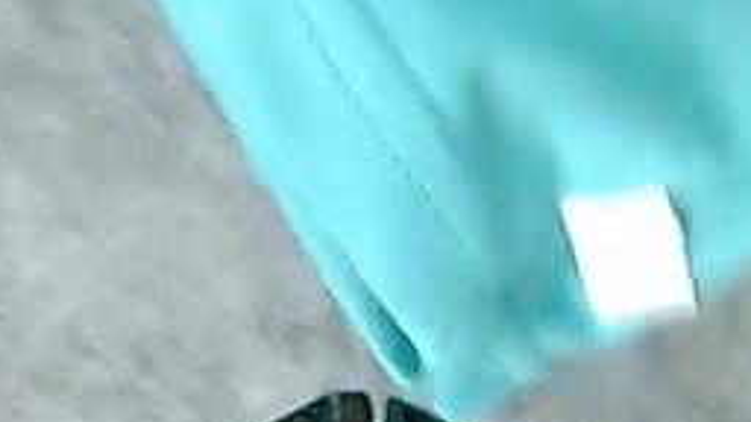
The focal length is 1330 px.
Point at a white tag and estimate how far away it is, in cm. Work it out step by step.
Location: (629, 256)
Edge pixels: (616, 195), (645, 324)
Apparent size = √((645 - 616)² + (324 - 195)²) = 132 px
Actual size ≈ 1.9 cm
Depth = focal length × actual size / apparent size = 1330 × 1.9 / 132 = 19.1 cm
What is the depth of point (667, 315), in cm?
19.4
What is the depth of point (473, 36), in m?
0.182
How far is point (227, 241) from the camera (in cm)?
19.7
